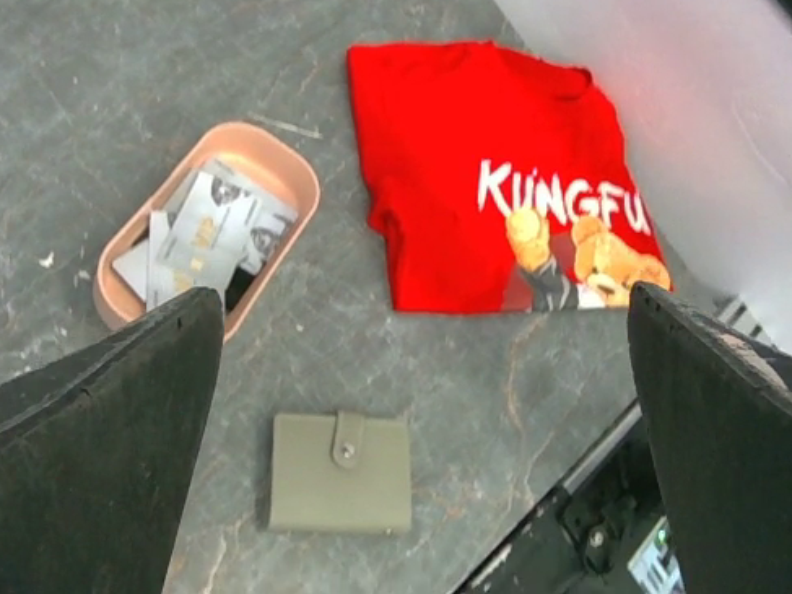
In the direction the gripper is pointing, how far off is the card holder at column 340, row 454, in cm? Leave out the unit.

10.1

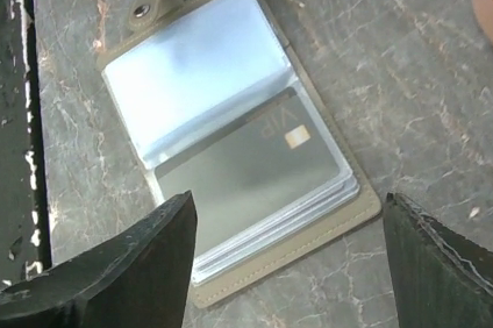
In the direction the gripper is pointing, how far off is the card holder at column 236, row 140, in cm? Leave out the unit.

8.2

